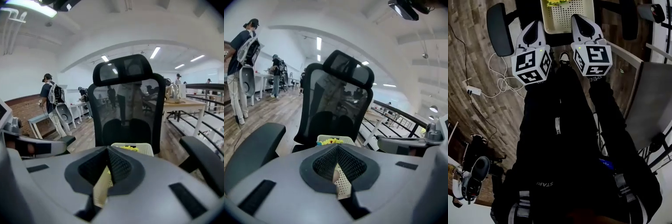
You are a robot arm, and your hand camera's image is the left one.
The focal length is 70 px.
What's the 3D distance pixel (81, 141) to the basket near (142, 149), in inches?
53.8 inches
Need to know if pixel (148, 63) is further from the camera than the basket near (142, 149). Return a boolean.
false
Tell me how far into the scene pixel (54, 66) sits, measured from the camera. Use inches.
64.0 inches
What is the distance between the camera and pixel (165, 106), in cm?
57.4 centimeters
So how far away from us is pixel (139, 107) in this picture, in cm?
39.0 centimeters
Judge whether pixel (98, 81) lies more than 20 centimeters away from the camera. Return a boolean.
true
